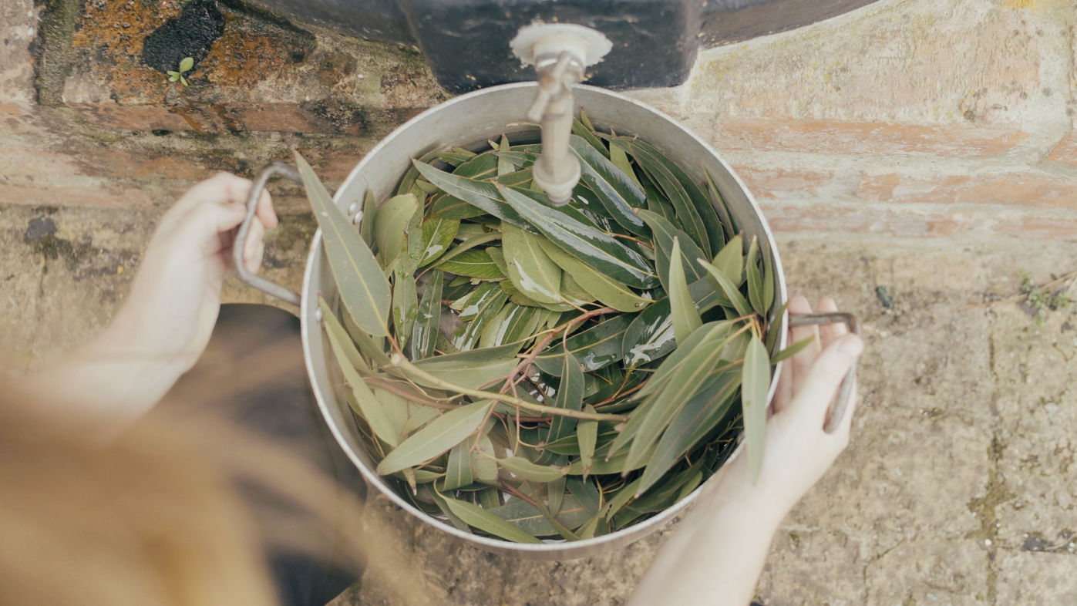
Prompt: I'm checking: the weathered brick at x=863, y=137 further than 100 centimeters from the camera?
Response: no

Prompt: How far would I have to move to get from the pot rim at x=442, y=525 to the surface at x=729, y=373 in a straight line? In centimeters, please.
Response: 21.8 centimeters or so.

Prompt: Give me the depth of the surface at x=1013, y=361. In centimeters, please.
Response: Close to 89.8 centimeters.

Prompt: Please tell me the depth of the pot rim as seen from the camera. In centimeters, please.
Response: I'd say 55.3 centimeters.

